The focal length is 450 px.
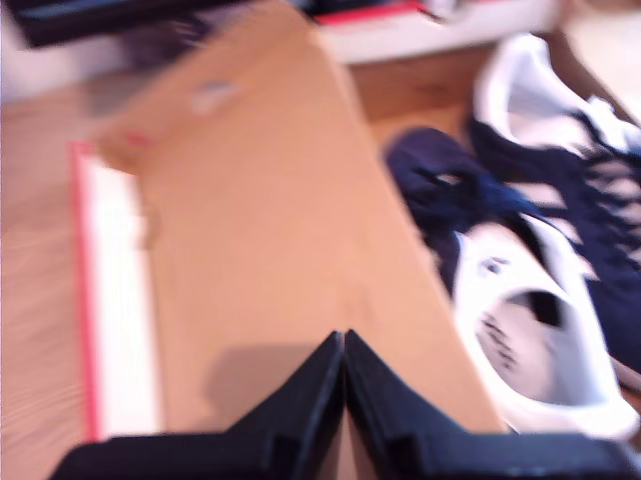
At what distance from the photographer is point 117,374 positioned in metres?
0.281

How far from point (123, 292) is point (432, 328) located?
0.216 m

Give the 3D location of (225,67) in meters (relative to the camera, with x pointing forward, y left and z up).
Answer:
(0.351, 0.082, 0.141)

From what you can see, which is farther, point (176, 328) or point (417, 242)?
point (176, 328)

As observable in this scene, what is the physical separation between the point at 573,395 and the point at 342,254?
0.507ft

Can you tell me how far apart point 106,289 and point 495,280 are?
25.0 centimetres

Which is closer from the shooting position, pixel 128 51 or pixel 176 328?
pixel 176 328

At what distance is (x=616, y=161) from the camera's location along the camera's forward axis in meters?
0.306

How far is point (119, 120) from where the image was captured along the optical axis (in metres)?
0.374

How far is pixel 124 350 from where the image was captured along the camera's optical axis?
0.294m

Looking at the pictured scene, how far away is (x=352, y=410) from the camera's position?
0.110 meters

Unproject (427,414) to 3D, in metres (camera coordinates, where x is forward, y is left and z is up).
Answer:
(0.084, -0.018, -0.031)

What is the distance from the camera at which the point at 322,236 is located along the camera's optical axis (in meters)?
0.270

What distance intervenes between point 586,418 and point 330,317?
135 millimetres

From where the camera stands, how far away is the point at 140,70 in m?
0.487

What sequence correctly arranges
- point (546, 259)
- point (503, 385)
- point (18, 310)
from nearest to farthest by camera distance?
point (503, 385)
point (546, 259)
point (18, 310)

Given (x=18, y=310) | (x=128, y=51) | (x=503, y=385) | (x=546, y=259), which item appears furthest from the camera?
(x=128, y=51)

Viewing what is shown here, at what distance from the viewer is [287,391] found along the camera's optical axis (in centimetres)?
9.4

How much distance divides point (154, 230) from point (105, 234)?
35 millimetres

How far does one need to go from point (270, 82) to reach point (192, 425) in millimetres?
247

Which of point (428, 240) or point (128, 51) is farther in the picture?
point (128, 51)

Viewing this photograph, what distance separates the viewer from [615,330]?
0.287 m

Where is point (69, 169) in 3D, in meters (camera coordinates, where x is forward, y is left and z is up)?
(0.413, 0.237, 0.072)
